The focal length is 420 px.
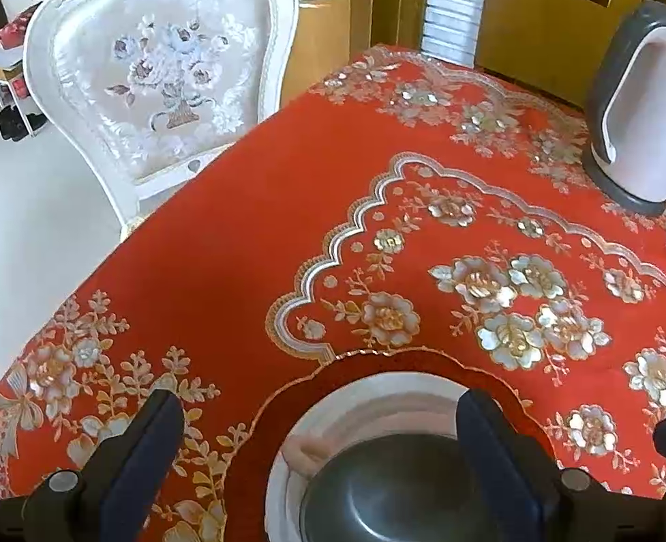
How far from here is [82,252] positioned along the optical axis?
136.3 cm

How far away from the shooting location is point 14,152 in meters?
1.773

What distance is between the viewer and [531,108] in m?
0.560

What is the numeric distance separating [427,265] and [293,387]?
17.9 cm

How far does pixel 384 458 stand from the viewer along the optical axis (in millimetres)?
180

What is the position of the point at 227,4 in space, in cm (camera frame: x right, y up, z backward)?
(-18.0, 46.7, -61.3)

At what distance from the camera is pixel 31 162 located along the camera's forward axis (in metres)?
1.705

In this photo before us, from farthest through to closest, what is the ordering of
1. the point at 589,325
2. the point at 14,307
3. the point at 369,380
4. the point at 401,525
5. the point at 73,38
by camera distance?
the point at 14,307 > the point at 73,38 > the point at 589,325 > the point at 369,380 > the point at 401,525

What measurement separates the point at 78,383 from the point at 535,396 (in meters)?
0.369

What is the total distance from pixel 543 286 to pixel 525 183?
147 mm

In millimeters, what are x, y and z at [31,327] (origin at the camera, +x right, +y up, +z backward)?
(-1030, -190, -1164)

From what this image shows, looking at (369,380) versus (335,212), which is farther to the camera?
(335,212)

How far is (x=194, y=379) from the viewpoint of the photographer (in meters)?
0.299

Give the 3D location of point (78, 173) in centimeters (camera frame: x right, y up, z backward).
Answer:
(-115.2, 45.1, -163.0)

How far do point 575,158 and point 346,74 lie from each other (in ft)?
1.156

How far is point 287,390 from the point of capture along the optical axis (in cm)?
24.8

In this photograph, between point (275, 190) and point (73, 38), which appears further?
point (73, 38)

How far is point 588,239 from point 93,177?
183.4 centimetres

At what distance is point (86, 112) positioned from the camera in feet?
1.940

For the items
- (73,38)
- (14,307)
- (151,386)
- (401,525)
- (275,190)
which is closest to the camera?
(401,525)

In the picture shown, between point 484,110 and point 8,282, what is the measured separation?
1654mm

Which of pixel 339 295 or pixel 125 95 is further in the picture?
pixel 125 95

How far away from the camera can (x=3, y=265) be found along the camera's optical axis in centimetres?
131.5
